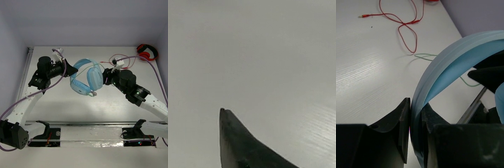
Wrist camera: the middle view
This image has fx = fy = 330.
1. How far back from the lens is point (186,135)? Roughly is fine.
Around 413 mm
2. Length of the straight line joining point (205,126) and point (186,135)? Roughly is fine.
Around 26 mm
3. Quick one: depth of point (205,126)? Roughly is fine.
Around 415 mm
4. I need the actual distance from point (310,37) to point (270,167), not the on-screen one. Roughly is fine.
Around 376 mm
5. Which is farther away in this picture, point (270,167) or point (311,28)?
Point (311,28)
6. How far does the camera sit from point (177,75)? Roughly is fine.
Around 444 mm
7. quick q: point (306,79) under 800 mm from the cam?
Yes
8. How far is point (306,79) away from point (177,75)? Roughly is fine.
Around 168 mm
